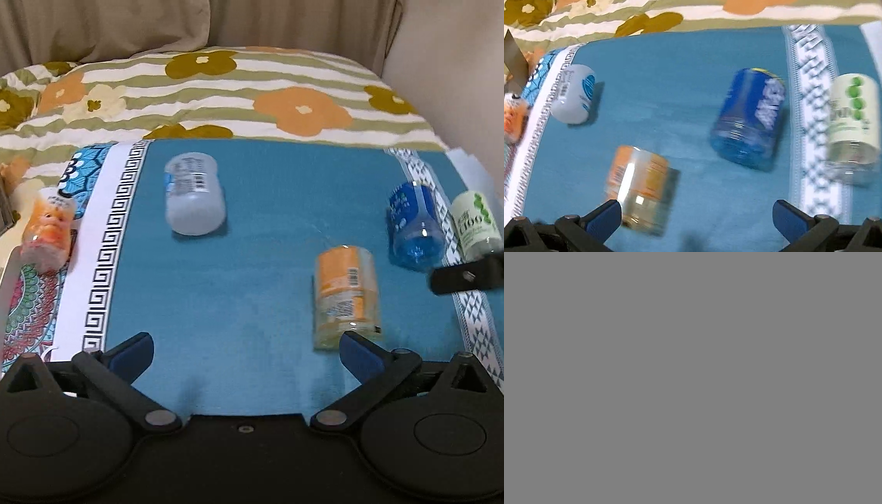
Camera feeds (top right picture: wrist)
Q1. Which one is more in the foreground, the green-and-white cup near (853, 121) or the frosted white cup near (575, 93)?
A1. The green-and-white cup is closest.

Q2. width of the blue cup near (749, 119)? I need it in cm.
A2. Just about 6.0 centimetres.

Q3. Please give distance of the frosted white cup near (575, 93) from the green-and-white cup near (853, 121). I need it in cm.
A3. I'd say 33.8 centimetres.

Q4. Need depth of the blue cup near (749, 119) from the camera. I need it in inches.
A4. About 8.4 inches.

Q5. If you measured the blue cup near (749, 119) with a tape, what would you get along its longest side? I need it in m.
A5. About 0.104 metres.

